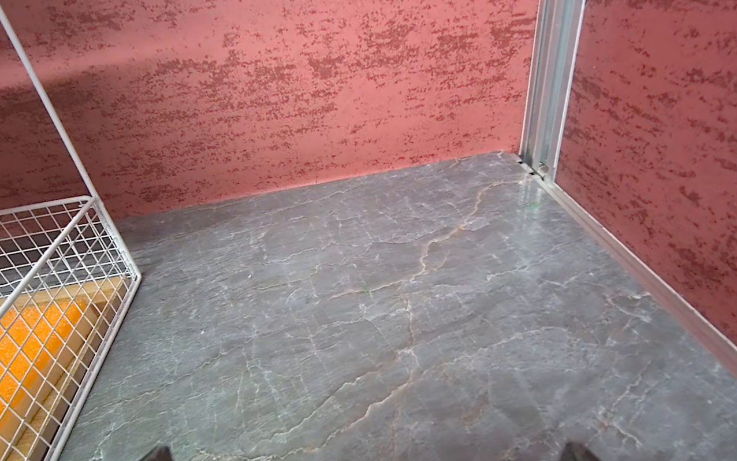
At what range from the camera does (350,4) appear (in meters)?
0.395

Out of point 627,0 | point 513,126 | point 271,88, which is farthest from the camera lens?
point 513,126

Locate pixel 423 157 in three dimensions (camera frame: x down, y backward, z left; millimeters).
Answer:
(-84, -497, -68)

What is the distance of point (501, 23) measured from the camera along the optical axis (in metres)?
0.430

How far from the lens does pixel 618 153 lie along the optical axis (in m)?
0.386

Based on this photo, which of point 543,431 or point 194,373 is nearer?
point 543,431

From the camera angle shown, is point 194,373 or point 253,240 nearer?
point 194,373

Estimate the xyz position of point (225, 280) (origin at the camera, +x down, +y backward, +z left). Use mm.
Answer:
(41, -335, 125)

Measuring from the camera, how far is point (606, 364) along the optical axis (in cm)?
23.5

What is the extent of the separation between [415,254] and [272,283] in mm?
124

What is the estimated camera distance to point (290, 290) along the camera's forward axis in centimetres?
31.6

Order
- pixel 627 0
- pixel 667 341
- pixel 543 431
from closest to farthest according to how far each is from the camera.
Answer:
1. pixel 543 431
2. pixel 667 341
3. pixel 627 0

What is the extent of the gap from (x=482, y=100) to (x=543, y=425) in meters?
0.358

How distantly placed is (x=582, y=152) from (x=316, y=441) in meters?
0.398

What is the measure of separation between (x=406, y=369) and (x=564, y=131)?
0.357 meters

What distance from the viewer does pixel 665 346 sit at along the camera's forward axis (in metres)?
0.240

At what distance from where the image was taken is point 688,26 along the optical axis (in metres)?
0.298

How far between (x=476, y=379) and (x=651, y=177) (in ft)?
0.822

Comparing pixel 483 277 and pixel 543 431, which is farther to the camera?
pixel 483 277

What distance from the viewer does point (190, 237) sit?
1.298 feet

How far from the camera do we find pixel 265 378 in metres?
0.251

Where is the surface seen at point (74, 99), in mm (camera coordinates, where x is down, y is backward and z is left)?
(-126, -398, 303)

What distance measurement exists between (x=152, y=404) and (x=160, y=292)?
11.1 cm
